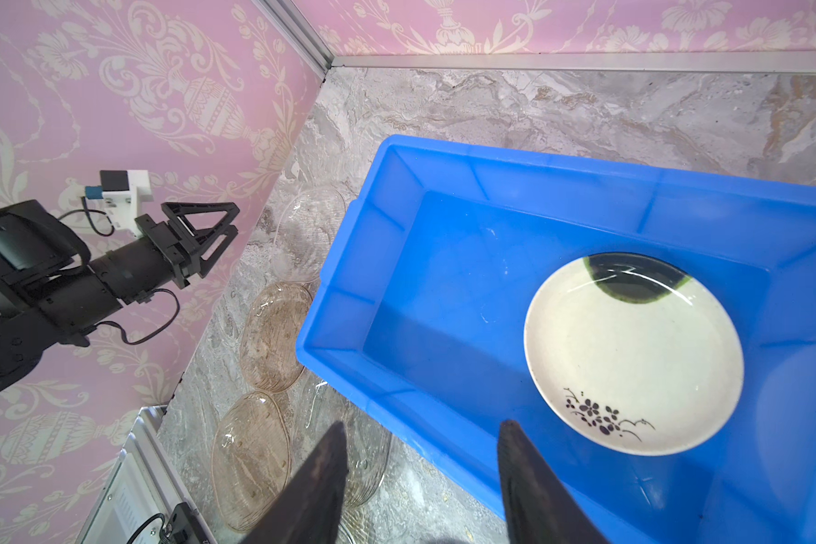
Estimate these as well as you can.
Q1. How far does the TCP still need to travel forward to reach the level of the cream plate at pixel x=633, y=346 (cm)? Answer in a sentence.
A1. The approach-axis offset between the TCP and the cream plate at pixel x=633, y=346 is 14.5 cm.

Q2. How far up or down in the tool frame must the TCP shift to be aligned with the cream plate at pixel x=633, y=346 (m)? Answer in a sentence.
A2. In the tool frame, the vertical correction needed to align with the cream plate at pixel x=633, y=346 is 0.088 m down.

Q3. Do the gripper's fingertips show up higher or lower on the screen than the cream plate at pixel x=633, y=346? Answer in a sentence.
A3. In the image, the gripper's fingertips appear lower than the cream plate at pixel x=633, y=346.

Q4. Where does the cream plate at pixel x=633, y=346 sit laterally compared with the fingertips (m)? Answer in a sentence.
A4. The lateral shift required before the jaws line up with the cream plate at pixel x=633, y=346 is 0.181 m right.

